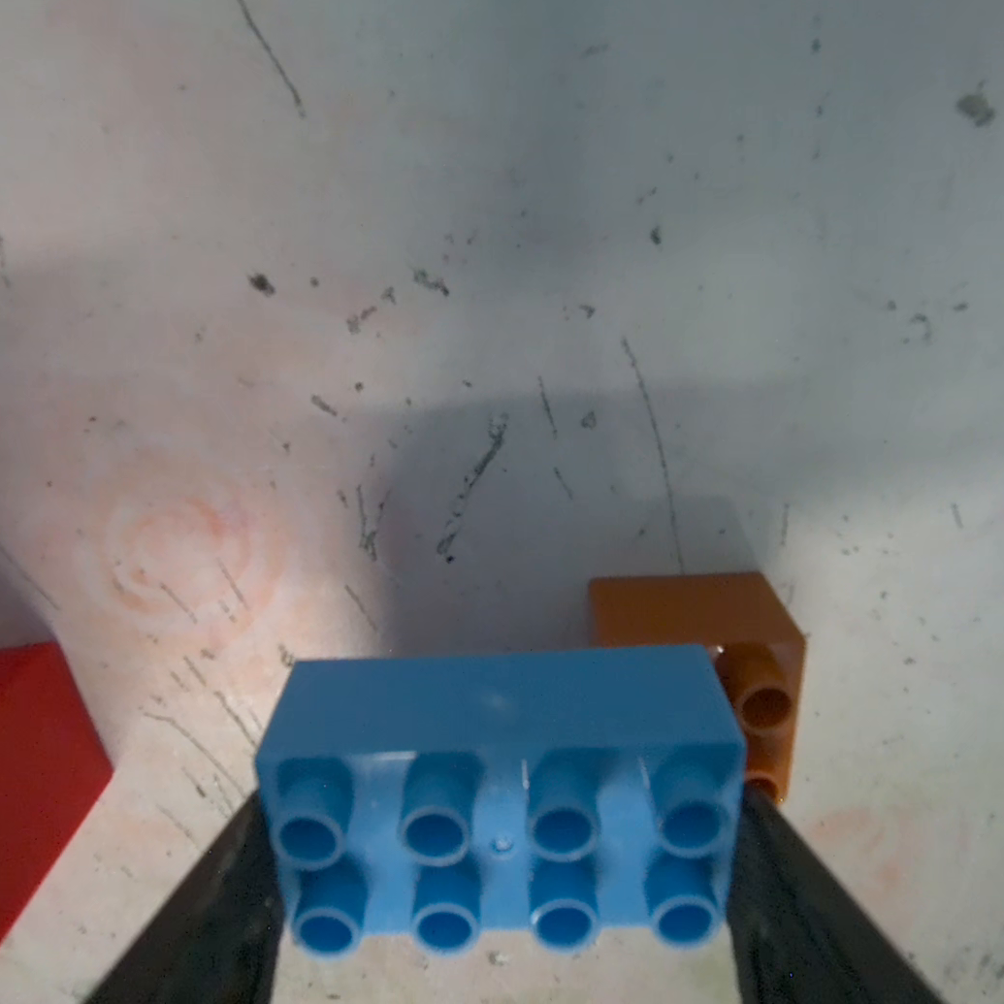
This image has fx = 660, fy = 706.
> Looking at this photo, what's the depth of the blue oblong plastic brick at (x=593, y=745)? I need it in cm. Roughly is fine. Digits only.
8
> Longest side of the blue oblong plastic brick at (x=593, y=745) — how long? I need it in cm. Roughly is fine. Digits only.
6
